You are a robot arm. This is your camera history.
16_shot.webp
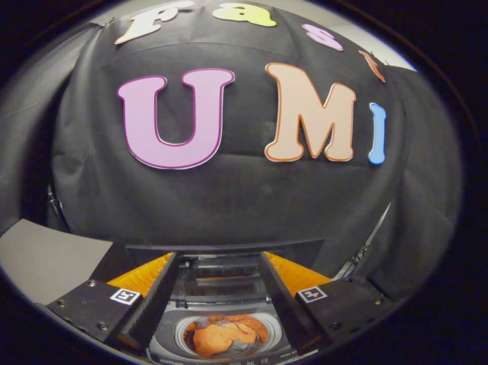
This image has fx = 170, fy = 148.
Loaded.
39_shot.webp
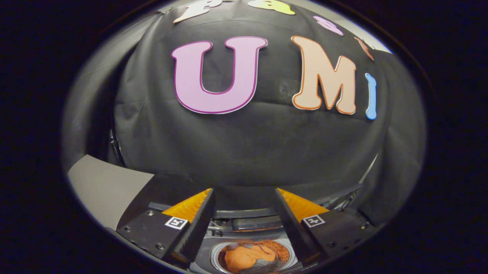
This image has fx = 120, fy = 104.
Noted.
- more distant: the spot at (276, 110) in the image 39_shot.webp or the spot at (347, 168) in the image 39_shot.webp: the spot at (347, 168) in the image 39_shot.webp
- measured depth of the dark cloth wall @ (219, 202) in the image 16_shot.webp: 46.5 cm
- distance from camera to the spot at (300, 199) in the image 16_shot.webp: 50.3 cm
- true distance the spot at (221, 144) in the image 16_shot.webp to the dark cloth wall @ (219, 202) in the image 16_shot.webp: 18.7 cm
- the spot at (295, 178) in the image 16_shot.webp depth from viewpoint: 46.7 cm
